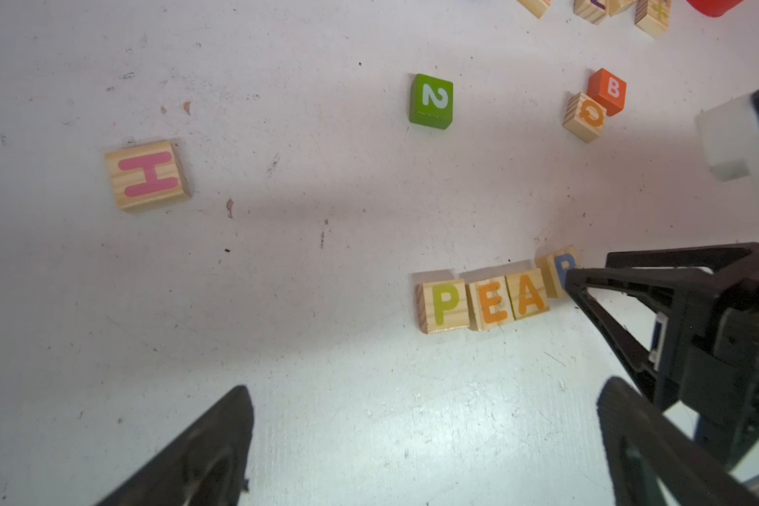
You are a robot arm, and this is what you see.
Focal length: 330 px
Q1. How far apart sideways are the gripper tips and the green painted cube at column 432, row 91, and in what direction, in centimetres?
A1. Right 1.5 cm.

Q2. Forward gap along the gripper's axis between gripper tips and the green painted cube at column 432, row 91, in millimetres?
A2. Approx. 192 mm.

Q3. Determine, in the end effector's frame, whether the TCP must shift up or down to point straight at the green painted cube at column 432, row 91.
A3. Up.

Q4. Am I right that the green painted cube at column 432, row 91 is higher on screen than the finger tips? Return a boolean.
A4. True.

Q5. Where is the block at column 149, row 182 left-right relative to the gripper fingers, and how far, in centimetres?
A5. Left 13.9 cm.

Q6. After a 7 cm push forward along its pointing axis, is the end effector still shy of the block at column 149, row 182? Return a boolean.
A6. True

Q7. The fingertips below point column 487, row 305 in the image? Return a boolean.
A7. True.

